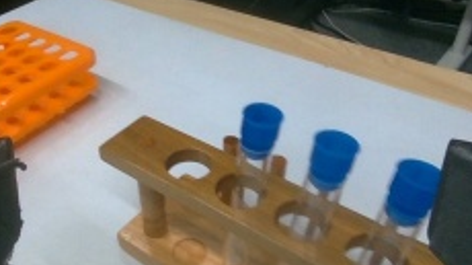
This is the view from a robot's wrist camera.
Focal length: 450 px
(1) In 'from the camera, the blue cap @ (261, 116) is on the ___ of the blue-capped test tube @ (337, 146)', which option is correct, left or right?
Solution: Left.
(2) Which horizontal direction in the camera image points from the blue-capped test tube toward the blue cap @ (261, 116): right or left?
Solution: Left.
